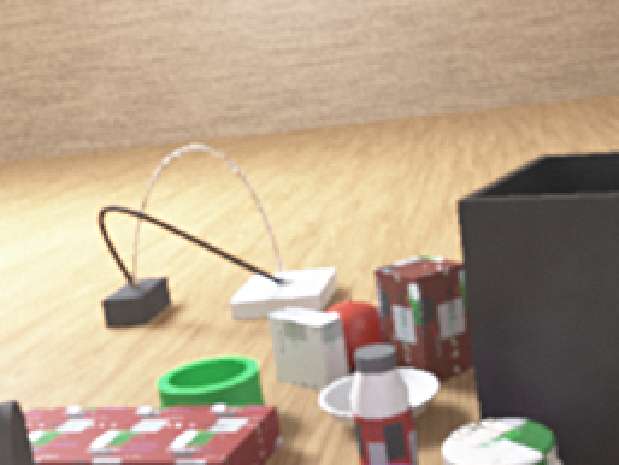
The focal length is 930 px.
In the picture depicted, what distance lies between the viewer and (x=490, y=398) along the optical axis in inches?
25.64

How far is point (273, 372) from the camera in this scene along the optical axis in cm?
101.0

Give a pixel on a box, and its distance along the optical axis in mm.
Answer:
[307,348], 928 mm

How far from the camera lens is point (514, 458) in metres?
0.499

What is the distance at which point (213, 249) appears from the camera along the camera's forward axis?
122.6cm

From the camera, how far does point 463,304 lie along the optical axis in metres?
0.908
